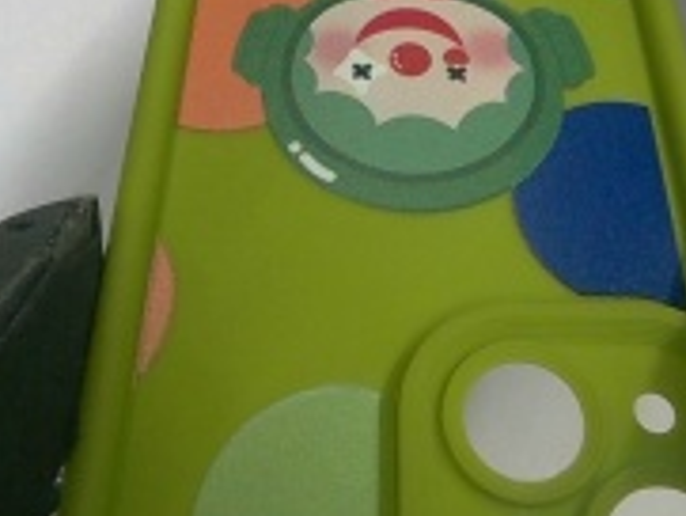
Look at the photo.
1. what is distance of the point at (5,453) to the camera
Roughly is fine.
Around 3 inches.
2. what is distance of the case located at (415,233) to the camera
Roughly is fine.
Around 4 inches.
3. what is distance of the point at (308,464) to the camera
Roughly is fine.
Around 3 inches.
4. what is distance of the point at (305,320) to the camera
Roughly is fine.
Around 3 inches.
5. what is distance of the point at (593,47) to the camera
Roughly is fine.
Around 4 inches.
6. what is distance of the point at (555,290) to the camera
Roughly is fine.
Around 3 inches.
